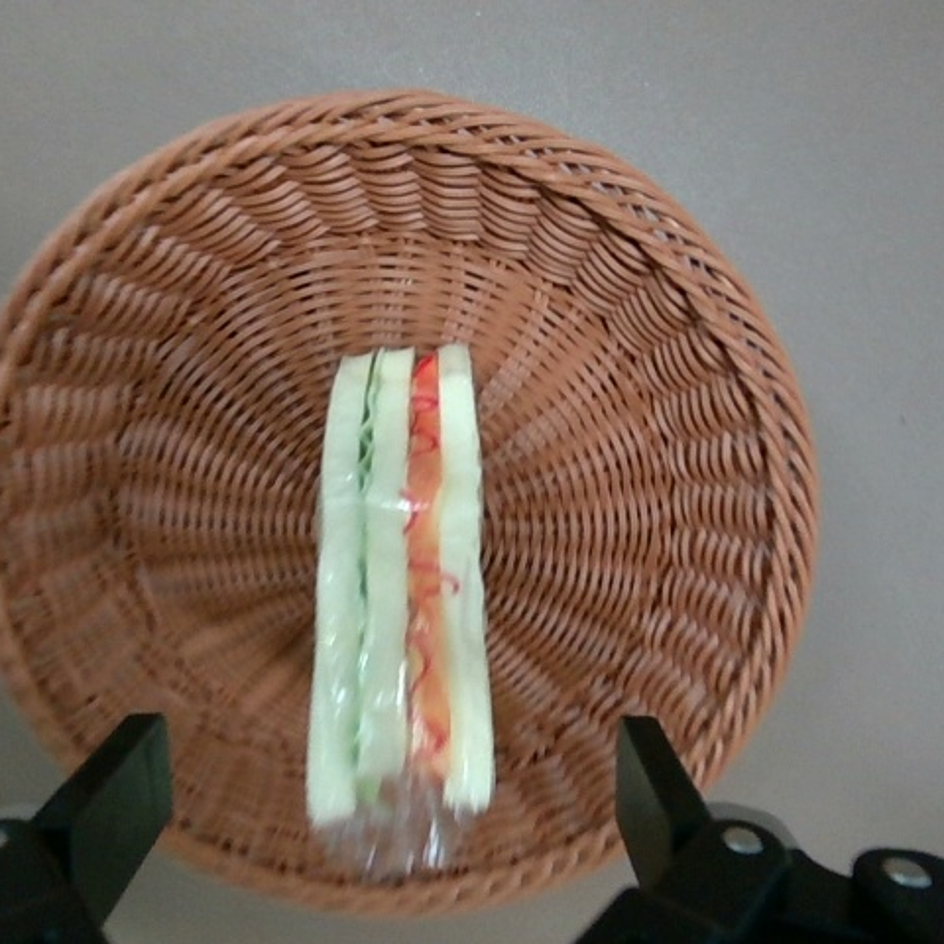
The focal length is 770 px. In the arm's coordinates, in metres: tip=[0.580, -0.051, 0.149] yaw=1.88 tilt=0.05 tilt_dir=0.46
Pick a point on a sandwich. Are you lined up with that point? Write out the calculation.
Sandwich: pixel (404, 590)
Going straight down, the gripper lands at: (410, 619)
Error right in the picture ~ -0.002 m
Error up in the picture ~ 0.007 m
Picture right, in the arm's axes = (cos(yaw), sin(yaw)) = (cos(1.88), sin(1.88)) = (-0.304, 0.953)
Picture up, in the arm's axes = (-sin(yaw), cos(yaw)) = (-0.953, -0.304)
Move = error right * picture right + error up * picture up = -0.002 * (-0.304, 0.953) + 0.007 * (-0.953, -0.304) = (-0.006, -0.004) m
Goal = tip + move = (0.580, -0.051) + (-0.006, -0.004) = (0.574, -0.055) m
Distance to move = sqrt((-0.006)**2 + (-0.004)**2) = 0.007 m
Lined up (within 0.02 m)? 0.007 < 0.02, so yes
